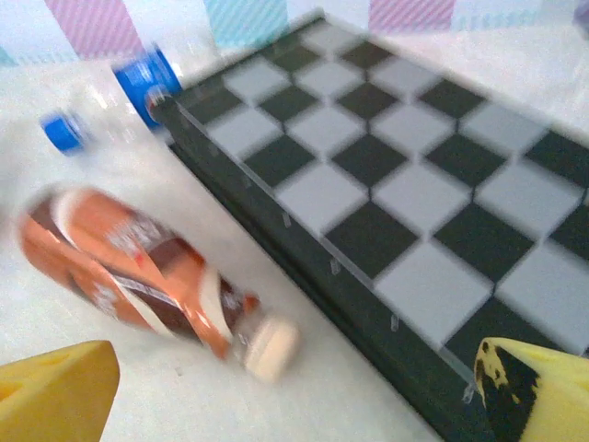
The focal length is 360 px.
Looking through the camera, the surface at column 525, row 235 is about 0.182 meters away.
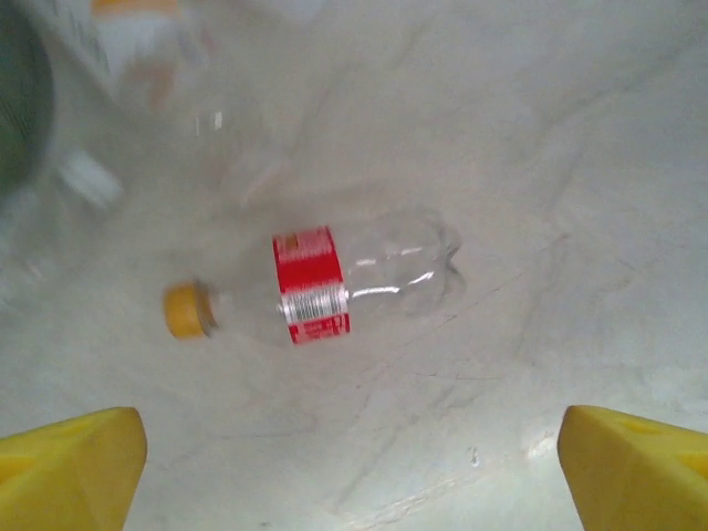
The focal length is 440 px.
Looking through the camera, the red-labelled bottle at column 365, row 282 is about 0.243 meters away.
